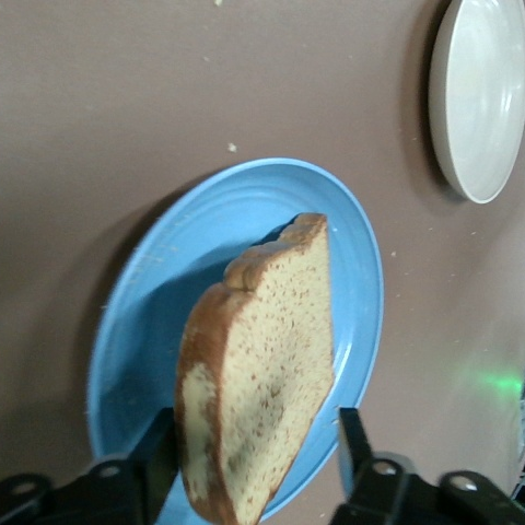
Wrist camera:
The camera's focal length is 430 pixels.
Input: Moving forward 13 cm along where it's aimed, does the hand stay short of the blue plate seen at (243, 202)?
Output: no
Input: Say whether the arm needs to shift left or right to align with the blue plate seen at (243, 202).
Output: Left.
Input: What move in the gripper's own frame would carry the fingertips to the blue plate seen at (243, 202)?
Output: Left by 1.2 cm / up by 9.0 cm / forward by 6.5 cm.
